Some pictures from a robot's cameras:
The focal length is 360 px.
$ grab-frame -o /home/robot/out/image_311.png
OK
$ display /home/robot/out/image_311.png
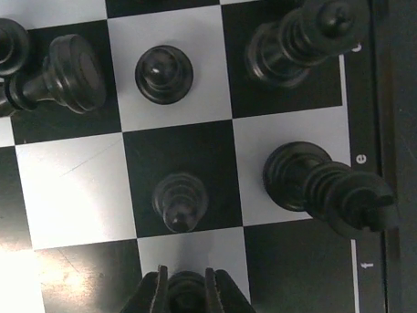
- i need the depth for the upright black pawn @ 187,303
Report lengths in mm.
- 91 mm
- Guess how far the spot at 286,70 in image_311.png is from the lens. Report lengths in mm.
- 91 mm
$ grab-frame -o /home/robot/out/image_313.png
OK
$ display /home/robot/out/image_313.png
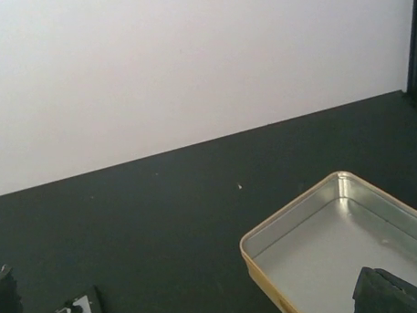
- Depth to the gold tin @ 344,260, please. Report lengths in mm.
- 454 mm
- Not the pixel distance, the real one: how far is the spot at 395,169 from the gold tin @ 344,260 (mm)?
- 178 mm
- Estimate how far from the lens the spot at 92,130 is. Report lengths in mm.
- 733 mm
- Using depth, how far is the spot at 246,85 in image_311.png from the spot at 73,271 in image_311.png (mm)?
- 75 mm
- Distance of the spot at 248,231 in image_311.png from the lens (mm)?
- 106 mm
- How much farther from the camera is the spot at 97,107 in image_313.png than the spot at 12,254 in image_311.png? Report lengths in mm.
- 598 mm
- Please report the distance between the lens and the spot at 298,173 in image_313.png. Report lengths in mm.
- 593 mm
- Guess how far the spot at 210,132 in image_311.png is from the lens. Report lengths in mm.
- 103 mm
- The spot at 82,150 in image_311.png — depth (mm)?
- 100 mm
